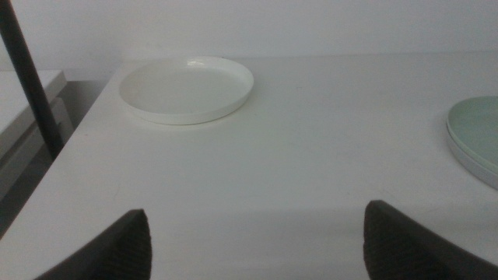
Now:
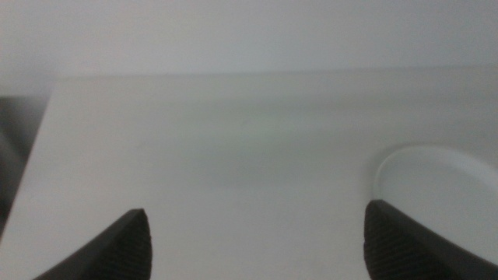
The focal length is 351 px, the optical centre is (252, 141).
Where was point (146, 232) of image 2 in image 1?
on the gripper
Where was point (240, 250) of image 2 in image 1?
[295, 176]
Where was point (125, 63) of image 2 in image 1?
[184, 45]
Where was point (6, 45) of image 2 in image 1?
[81, 25]
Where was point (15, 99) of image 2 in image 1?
[82, 83]
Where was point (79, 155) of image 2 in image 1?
[135, 107]
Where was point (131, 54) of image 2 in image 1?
[190, 35]
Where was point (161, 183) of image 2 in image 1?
[212, 127]
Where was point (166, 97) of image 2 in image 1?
[219, 72]
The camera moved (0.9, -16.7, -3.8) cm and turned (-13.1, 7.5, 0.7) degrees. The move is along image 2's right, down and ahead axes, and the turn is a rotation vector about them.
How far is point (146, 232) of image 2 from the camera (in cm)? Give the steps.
In image 1: it moves with the camera, so can't triangulate
Depth by eye ≈ 11.4 cm
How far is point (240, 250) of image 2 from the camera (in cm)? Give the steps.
In image 1: (295, 176)
Lens distortion: small
Without the rotation = (295, 176) rotated by (13.1, -7.5, -0.7) degrees = (249, 95)
Shift in y = 95 - 250 = -155 px
Pixels from centre = 95 - 141 = -46 px
Depth = (focal length * move down - pixels from centre * move ahead) / shift = (351 * (-16.7) - (-46) * (-3.8)) / (-155) = (-5861.7 - 174.8) / (-155) = -6036.5 / (-155) = 38.9 cm
